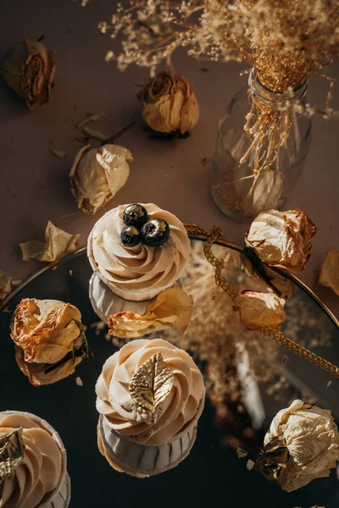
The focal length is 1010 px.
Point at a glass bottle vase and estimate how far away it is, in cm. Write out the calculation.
Pixel: (260, 150)
Endpoints: (240, 219), (277, 92)
Apparent size = √((277 - 240)² + (219 - 92)²) = 132 px
Actual size ≈ 9.2 cm
Distance from the camera = focal length × actual size / apparent size = 1010 × 9.2 / 132 = 70.4 cm
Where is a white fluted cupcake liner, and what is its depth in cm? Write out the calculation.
Pixel: (146, 453)
Endpoints: (102, 452), (193, 444)
Apparent size = √((193 - 102)² + (452 - 444)²) = 91 px
Actual size ≈ 5.7 cm
Distance from the camera = focal length × actual size / apparent size = 1010 × 5.7 / 91 = 63.3 cm
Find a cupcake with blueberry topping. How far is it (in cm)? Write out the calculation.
Pixel: (138, 251)
Endpoints: (87, 251), (190, 248)
Apparent size = √((190 - 87)² + (251 - 248)²) = 103 px
Actual size ≈ 6.5 cm
Distance from the camera = focal length × actual size / apparent size = 1010 × 6.5 / 103 = 63.7 cm
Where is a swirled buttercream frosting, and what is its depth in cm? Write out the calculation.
Pixel: (167, 409)
Endpoints: (96, 392), (204, 392)
Apparent size = 204 - 96 = 108 px
Actual size ≈ 6.5 cm
Distance from the camera = focal length × actual size / apparent size = 1010 × 6.5 / 108 = 60.8 cm
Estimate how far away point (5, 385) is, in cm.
65.4
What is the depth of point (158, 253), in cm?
63.6
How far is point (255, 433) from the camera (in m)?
0.65
